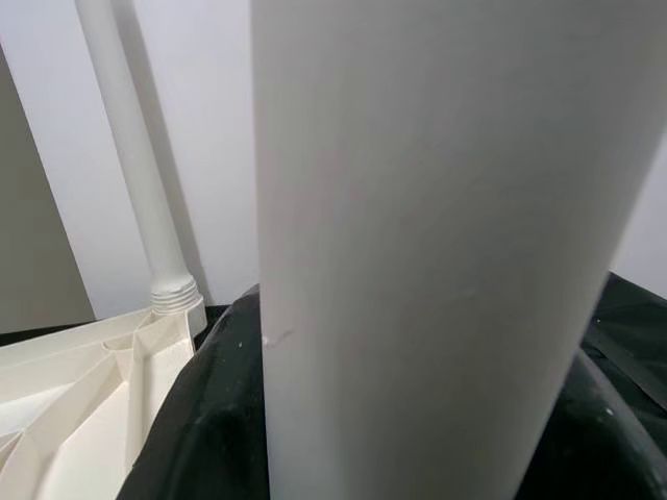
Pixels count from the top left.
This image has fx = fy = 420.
Operator: Range to the spot at [375, 261]?
Robot: 5.4 centimeters.
Operator: Is the spot at [55, 414] less than 50 centimeters out from the lens?
Robot: Yep.
Operator: Quick one: depth of the spot at [345, 282]?
Robot: 5.6 centimeters.
